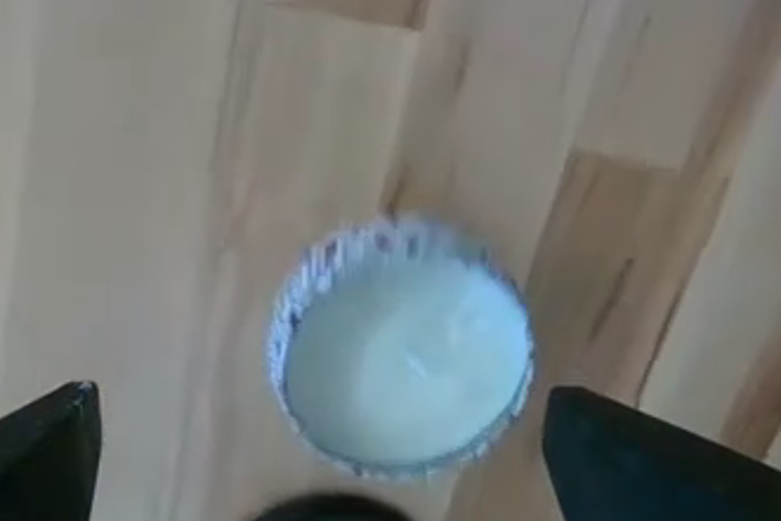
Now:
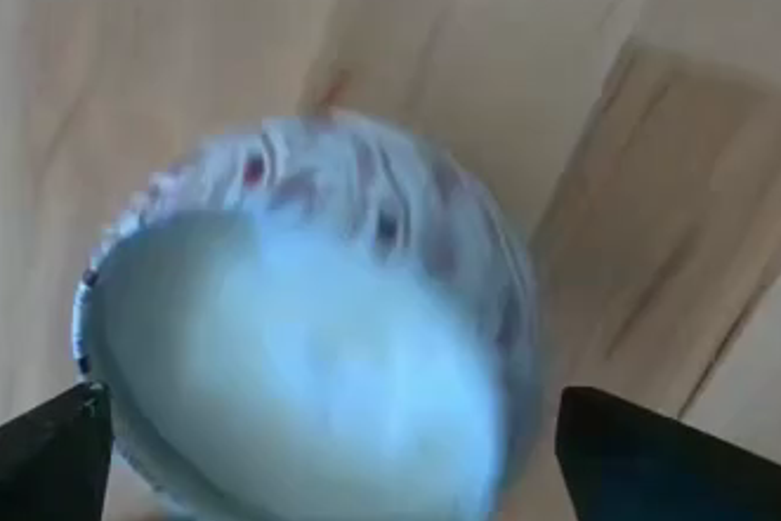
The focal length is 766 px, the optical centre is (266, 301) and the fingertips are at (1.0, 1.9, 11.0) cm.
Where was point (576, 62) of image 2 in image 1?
[543, 165]
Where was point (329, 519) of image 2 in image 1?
[431, 455]
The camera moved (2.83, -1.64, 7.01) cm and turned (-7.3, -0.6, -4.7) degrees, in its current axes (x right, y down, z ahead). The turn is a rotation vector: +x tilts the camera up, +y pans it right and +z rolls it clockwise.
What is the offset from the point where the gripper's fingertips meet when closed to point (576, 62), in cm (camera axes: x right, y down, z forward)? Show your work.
In image 1: (543, 165)
Lens distortion: small
With the camera's turn undone = (543, 165) rotated by (7.3, 0.6, 4.7) degrees = (575, 85)
Shift in y = 85 - 62 = 23 px
Pixels from centre = 85 - 301 = -216 px
Depth = (focal length * move down - pixels from centre * move ahead) / shift = (766 * (-1.64) - (-216) * 7.01) / 23 = (-1256.24 - (-1514.16)) / 23 = 257.92 / 23 = 11.2 cm
Right of the camera = (x - centre x) * depth / focal length = (576 - 266) * 11.2 / 766 = 4.5 cm
Down from the camera = (y - centre y) * depth / focal length = (62 - 301) * 11.2 / 766 = -3.5 cm
Offset = (right, down, depth) - fingertips = (4.5, -3.5, 11.2) - (1.0, 1.9, 11.0) = (3.5, -5.4, 0.2) cm
Would closing now pinch that exact spot? no
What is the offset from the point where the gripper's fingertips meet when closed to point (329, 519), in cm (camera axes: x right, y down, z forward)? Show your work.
In image 1: (431, 455)
Lens distortion: small
With the camera's turn undone = (431, 455) rotated by (7.3, 0.6, 4.7) degrees = (427, 369)
Shift in y = 369 - 519 = -150 px
Pixels from centre = 369 - 301 = 68 px
Depth = (focal length * move down - pixels from centre * move ahead) / shift = (766 * (-1.64) - 68 * 7.01) / (-150) = (-1256.24 - 476.68) / (-150) = -1732.92 / (-150) = 11.6 cm
Right of the camera = (x - centre x) * depth / focal length = (329 - 266) * 11.6 / 766 = 1.0 cm
Down from the camera = (y - centre y) * depth / focal length = (519 - 301) * 11.6 / 766 = 3.3 cm
Offset = (right, down, depth) - fingertips = (1.0, 3.3, 11.6) - (1.0, 1.9, 11.0) = (0.0, 1.4, 0.6) cm
Would closing now pinch that exact spot? maybe
